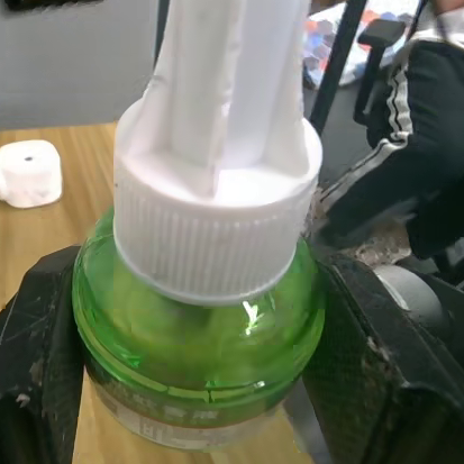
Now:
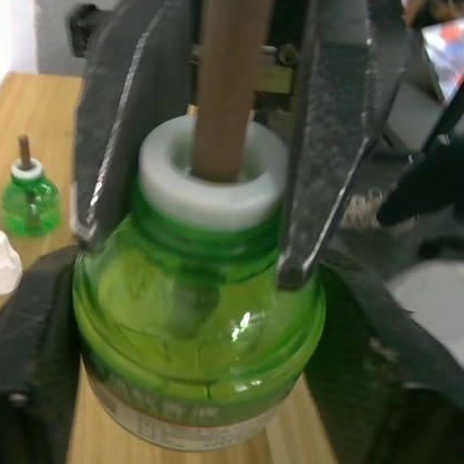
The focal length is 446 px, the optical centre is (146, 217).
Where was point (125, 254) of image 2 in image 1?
moved
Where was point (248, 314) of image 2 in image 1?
moved
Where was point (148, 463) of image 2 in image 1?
out of view
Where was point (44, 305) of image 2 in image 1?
on the gripper
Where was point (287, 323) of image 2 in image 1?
on the gripper
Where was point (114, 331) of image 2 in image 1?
moved
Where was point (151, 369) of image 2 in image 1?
moved
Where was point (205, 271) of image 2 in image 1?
moved
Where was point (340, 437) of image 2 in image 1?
on the gripper
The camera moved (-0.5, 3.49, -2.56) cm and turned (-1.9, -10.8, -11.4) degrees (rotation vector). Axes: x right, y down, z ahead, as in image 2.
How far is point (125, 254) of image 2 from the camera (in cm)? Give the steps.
In image 1: it moved, so can't triangulate
Estimated depth ≈ 6.7 cm
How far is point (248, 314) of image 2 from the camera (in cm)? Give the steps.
In image 1: it moved, so can't triangulate
Estimated depth ≈ 6.4 cm
